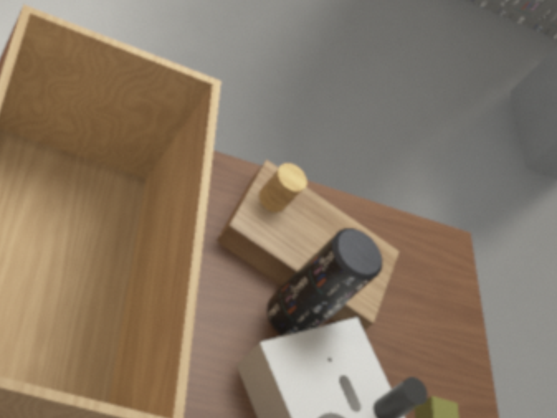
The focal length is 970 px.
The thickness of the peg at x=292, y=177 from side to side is 1.3 inches.
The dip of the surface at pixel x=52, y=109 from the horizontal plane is 90°.
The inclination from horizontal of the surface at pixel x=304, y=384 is 0°.
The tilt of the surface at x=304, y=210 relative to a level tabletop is 0°.
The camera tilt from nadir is 44°.
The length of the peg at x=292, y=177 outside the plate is 1.7 inches.
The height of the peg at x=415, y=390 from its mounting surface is 2.0 inches.
